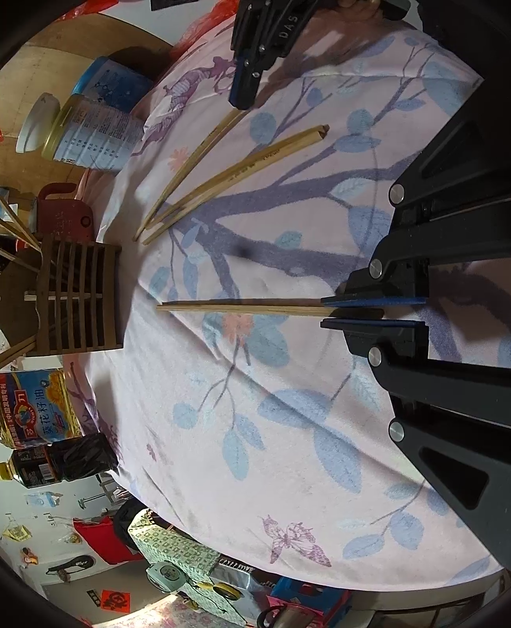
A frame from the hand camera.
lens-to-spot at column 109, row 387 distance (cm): 30.4
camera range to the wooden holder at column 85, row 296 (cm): 23.3
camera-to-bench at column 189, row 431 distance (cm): 19.6
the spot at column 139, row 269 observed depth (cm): 24.5
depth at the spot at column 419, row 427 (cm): 5.6
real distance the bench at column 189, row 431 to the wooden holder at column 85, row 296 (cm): 20.2
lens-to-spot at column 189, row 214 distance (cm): 20.1
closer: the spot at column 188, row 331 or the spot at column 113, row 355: spot at column 188, row 331
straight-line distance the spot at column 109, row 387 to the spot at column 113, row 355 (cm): 6.2
